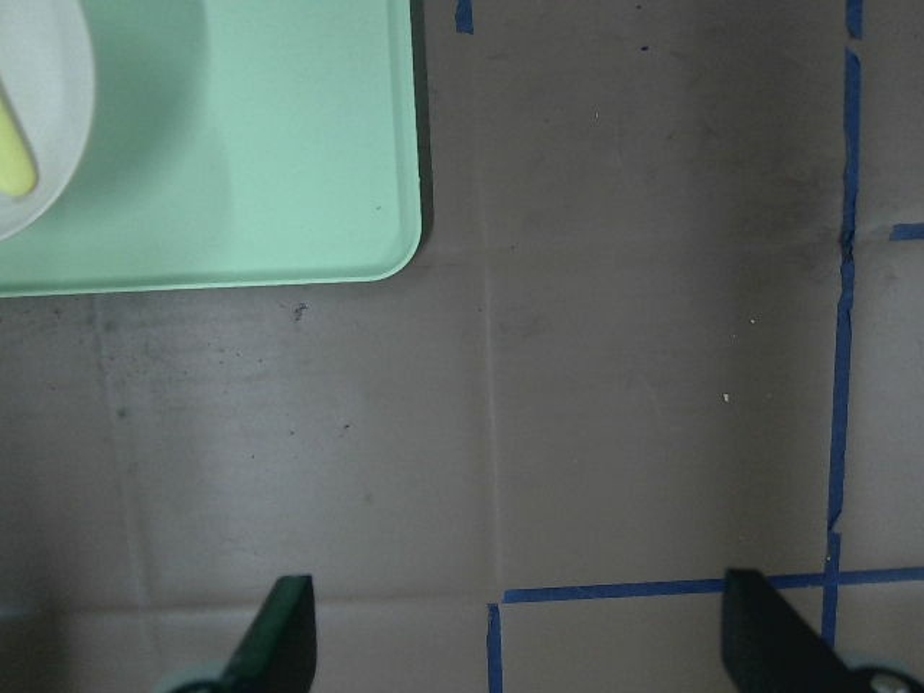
Question: How much approach distance remains between the fingertips and the plate located at [46, 51] in centimetres? Number only.
Answer: 25.9

Question: For the plate located at [46, 51], what's the left/right correction for the gripper in centimetres?
Answer: 26.5 left

Question: Work out whether, in its camera frame, the gripper shifts up or down to point straight at the plate located at [46, 51].
Answer: up

